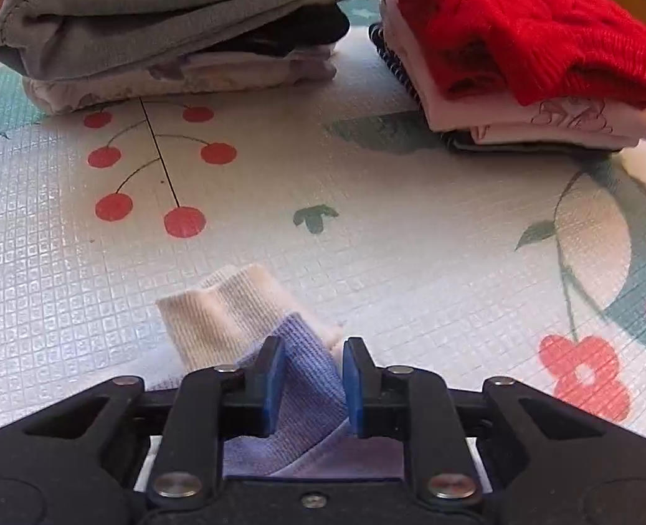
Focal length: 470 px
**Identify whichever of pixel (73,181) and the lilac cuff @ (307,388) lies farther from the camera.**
Pixel (73,181).

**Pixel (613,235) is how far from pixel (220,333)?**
Roughly 27.8cm.

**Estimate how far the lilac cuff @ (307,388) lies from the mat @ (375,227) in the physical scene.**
Roughly 13.4cm.

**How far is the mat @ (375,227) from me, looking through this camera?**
Roughly 26.3cm.

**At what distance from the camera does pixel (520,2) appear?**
Roughly 27.2cm.

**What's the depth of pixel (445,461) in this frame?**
Roughly 6.7cm.

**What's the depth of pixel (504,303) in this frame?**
Roughly 23.5cm.

